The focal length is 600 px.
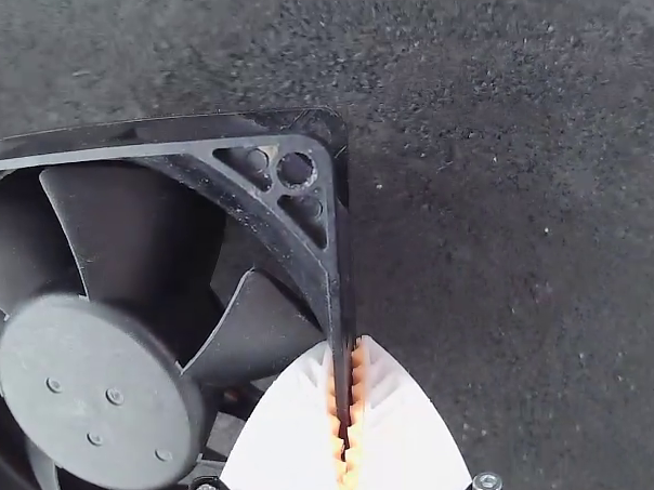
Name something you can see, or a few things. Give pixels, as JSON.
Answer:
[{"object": "fan", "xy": [171, 309]}]

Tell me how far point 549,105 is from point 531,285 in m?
0.049

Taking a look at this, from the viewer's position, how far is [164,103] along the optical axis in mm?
150

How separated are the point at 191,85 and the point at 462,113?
7.0 centimetres

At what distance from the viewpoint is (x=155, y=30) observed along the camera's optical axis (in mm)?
143

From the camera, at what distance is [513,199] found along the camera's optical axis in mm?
146

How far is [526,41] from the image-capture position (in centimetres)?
13.1

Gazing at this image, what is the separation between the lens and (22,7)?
0.473 ft

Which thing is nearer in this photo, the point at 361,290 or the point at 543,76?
the point at 543,76

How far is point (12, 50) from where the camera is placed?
150 millimetres

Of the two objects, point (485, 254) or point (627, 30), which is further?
point (485, 254)

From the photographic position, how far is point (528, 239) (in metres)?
0.149

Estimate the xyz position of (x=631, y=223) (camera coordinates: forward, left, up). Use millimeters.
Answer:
(143, -82, 6)

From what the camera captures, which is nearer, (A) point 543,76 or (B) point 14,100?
(A) point 543,76

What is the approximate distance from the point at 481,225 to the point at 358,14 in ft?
0.203

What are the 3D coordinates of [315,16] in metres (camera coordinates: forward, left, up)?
(0.136, 0.003, 0.056)

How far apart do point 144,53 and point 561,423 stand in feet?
0.537

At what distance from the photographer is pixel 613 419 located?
163 mm
